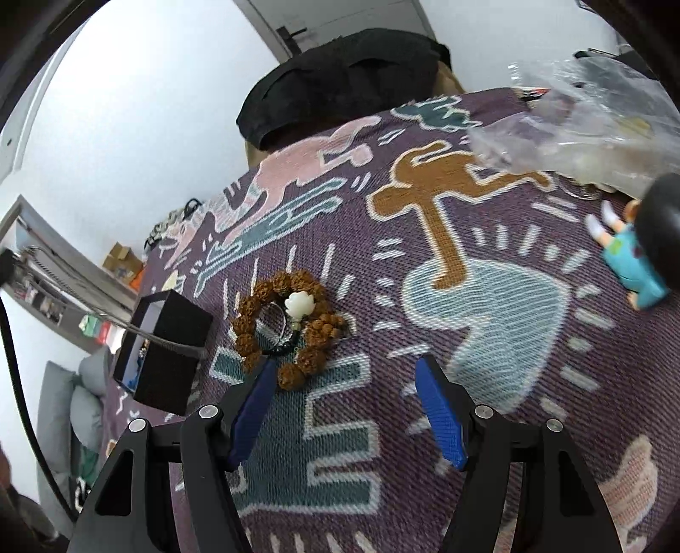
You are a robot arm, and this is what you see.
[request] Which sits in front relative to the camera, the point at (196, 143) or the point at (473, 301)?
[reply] The point at (473, 301).
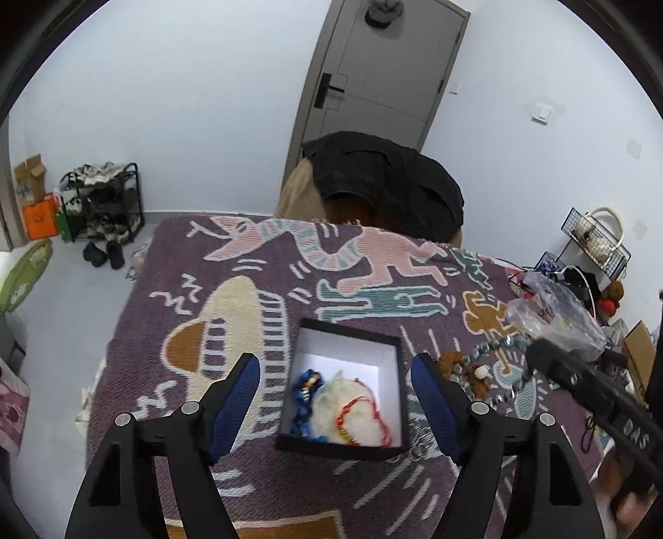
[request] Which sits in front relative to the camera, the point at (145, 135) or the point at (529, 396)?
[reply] The point at (529, 396).
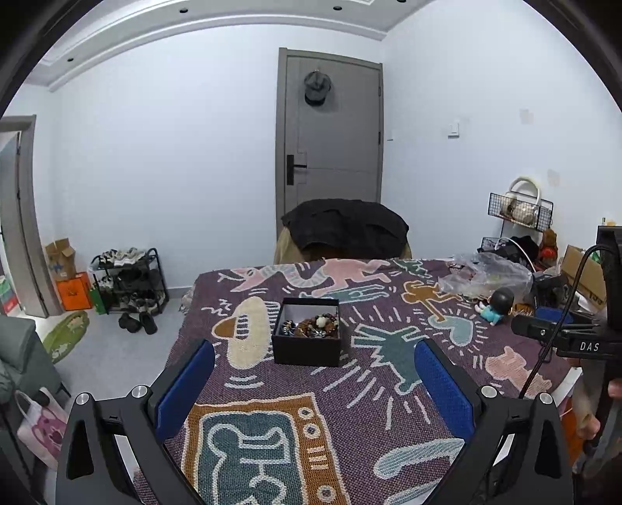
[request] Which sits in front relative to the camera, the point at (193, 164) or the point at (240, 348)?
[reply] The point at (240, 348).
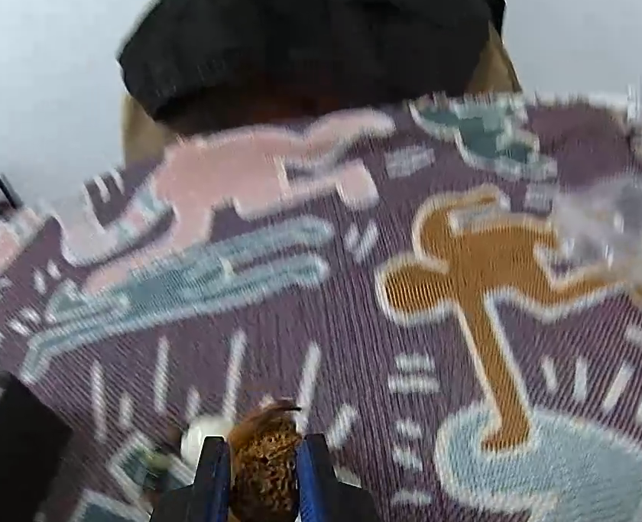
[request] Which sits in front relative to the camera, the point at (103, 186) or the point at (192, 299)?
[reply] The point at (192, 299).
